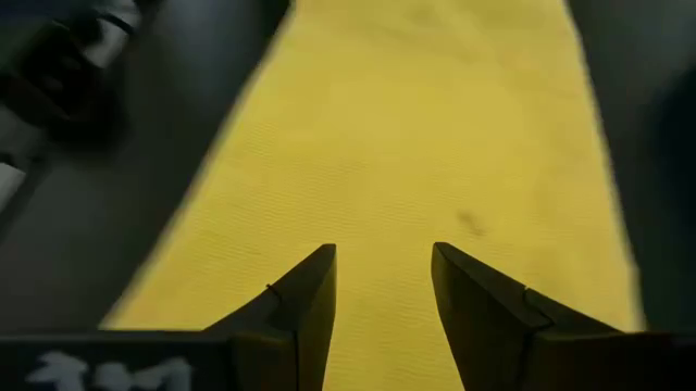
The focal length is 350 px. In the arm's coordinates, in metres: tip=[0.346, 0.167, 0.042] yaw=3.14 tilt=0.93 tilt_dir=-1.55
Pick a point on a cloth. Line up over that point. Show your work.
Cloth: pixel (436, 120)
Where the gripper would land: (379, 303)
Error right in the picture ≈ 0.038 m
Error up in the picture ≈ 0.107 m
Picture right, in the arm's axes = (cos(yaw), sin(yaw)) = (cos(3.14), sin(3.14)) = (-1.000, 0.002)
Picture up, in the arm's axes = (-sin(yaw), cos(yaw)) = (-0.002, -1.000)
Move = error right × picture right + error up × picture up = 0.038 × (-1.000, 0.002) + 0.107 × (-0.002, -1.000) = (-0.038, -0.107) m
Target = tip + move = (0.346, 0.167) + (-0.038, -0.107) = (0.308, 0.060) m
Length of the move = √((-0.038)² + (-0.107)²) = 0.114 m
Lined up before moving (within 0.02 m)? 0.114 ≥ 0.02, so no
